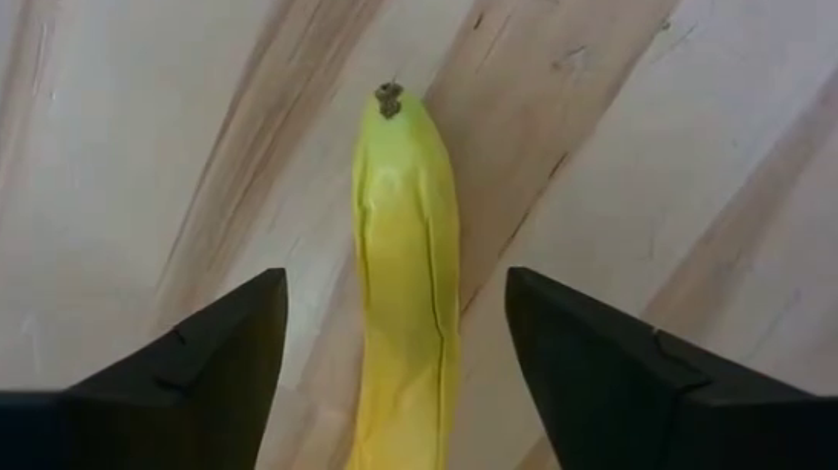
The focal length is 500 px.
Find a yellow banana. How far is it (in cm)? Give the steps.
Position in the image: (405, 287)
Edge pixels: (359, 276), (459, 278)
Apparent size = √((459 - 359)² + (278 - 276)²) = 100 px
Actual size ≈ 2.3 cm
Distance = focal length · actual size / apparent size = 500 · 2.3 / 100 = 11.5 cm
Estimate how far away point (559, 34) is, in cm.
12.0
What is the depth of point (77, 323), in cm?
15.3
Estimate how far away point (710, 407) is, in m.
0.055
